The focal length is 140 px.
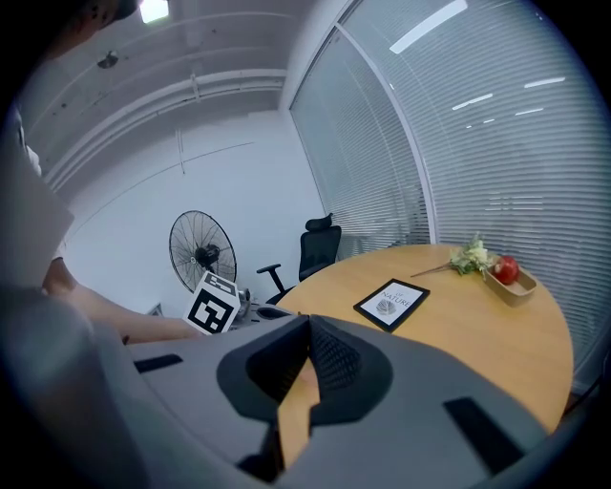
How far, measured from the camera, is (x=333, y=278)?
686 millimetres

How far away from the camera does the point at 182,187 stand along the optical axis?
1204 millimetres

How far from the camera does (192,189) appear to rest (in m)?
1.241

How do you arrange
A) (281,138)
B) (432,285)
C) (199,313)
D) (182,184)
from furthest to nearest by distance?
(281,138), (182,184), (432,285), (199,313)

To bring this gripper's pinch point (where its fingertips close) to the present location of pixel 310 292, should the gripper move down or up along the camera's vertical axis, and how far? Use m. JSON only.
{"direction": "down", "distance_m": 0.163}

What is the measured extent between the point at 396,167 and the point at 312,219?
976 mm

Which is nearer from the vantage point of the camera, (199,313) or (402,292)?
(199,313)

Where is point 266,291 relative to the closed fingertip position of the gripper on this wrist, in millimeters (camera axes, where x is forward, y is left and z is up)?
(1463, 463, -485)

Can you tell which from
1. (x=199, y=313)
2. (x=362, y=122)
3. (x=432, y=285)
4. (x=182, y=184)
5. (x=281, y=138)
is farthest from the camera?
(x=281, y=138)

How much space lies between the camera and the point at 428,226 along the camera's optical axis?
648mm

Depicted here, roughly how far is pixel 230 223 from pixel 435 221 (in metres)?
1.671

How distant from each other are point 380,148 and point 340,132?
1.264 feet

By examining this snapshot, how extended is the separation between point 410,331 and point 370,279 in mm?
298

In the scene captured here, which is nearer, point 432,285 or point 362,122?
point 432,285

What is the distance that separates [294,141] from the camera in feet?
4.822

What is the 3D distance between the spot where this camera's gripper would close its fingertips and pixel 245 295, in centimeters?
15.8

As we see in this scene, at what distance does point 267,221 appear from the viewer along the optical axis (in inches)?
58.86

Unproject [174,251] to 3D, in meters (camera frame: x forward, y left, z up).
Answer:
(0.928, 1.091, -0.057)

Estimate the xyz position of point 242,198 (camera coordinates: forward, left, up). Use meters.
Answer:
(1.408, 0.686, 0.490)

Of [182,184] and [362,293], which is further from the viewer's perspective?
[182,184]

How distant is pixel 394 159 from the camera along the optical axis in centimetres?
67.8

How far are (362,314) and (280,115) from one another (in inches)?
85.77

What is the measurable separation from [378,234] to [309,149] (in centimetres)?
108.6

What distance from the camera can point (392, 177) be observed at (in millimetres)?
740

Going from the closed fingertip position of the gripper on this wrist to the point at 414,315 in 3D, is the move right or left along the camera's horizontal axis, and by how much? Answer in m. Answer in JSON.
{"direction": "right", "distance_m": 0.292}

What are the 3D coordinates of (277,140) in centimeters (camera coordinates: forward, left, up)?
(145.3, 35.8, 121.1)

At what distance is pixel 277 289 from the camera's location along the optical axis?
1.598m
